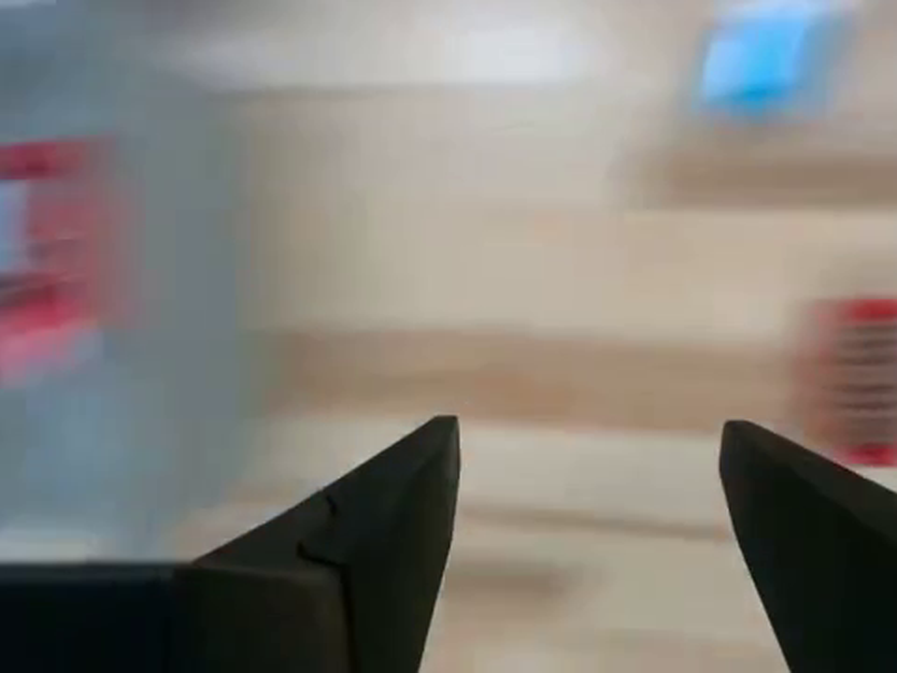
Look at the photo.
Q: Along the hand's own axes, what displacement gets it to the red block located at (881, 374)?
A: right by 12.2 cm; down by 3.8 cm; forward by 11.6 cm
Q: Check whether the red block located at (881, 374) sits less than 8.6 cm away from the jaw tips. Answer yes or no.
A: no
